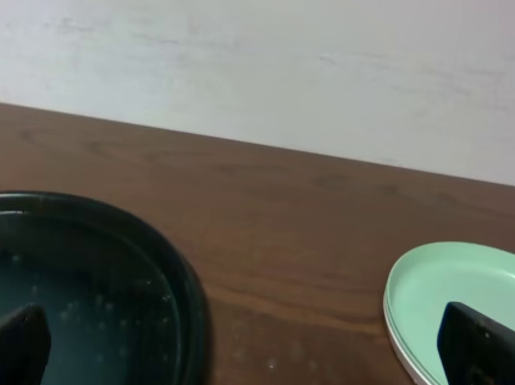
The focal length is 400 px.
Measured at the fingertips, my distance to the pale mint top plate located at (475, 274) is 341 millimetres.
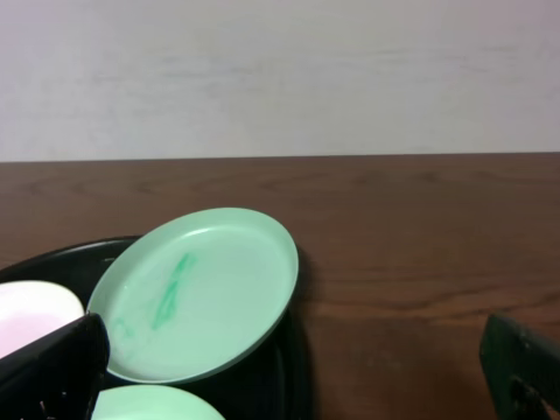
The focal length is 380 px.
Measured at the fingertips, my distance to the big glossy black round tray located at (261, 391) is 190 millimetres.
